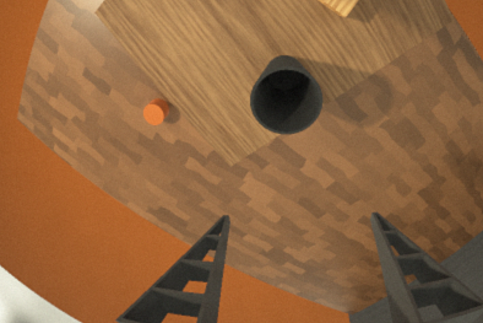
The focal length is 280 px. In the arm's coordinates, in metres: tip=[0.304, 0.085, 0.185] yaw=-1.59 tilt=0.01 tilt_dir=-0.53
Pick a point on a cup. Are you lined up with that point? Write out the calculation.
Cup: at (286, 97)
Spot straight below the gripper: (288, 86)
Offset right in the image ≈ -0.003 m
Offset up in the image ≈ -0.007 m
Image right, in the arm's axes = (cos(yaw), sin(yaw)) = (cos(-1.59), sin(-1.59)) = (-0.019, -1.000)
Image up, in the arm's axes = (-sin(yaw), cos(yaw)) = (1.000, -0.019)
Move = offset right · image right + offset up · image up = -0.003 · (-0.019, -1.000) + (-0.007) · (1.000, -0.019) = (-0.007, 0.003) m
New position = tip + move = (0.304, 0.085) + (-0.007, 0.003) = (0.297, 0.088) m
Length of the move = √((-0.007)² + 0.003²) = 0.008 m
Lined up (within 0.02 m)? 0.008 < 0.02, so yes
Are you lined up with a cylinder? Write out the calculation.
Cylinder: at (156, 111)
Spot straight below the gripper: (288, 86)
Offset right in the image ≈ -0.176 m
Offset up in the image ≈ -0.021 m
Image right, in the arm's axes = (cos(yaw), sin(yaw)) = (cos(-1.59), sin(-1.59)) = (-0.019, -1.000)
Image up, in the arm's axes = (-sin(yaw), cos(yaw)) = (1.000, -0.019)
Move = offset right · image right + offset up · image up = -0.176 · (-0.019, -1.000) + (-0.021) · (1.000, -0.019) = (-0.018, 0.176) m
New position = tip + move = (0.304, 0.085) + (-0.018, 0.176) = (0.286, 0.261) m
Length of the move = √((-0.018)² + 0.176²) = 0.177 m
Lined up (within 0.02 m)? 0.177 ≥ 0.02, so no
